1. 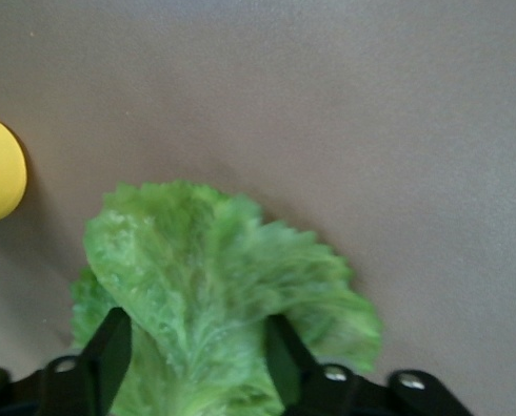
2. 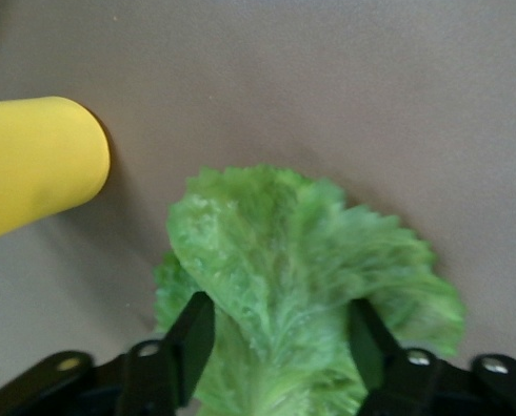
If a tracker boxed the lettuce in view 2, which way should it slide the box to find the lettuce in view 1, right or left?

Left.

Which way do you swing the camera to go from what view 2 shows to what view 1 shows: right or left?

Right.

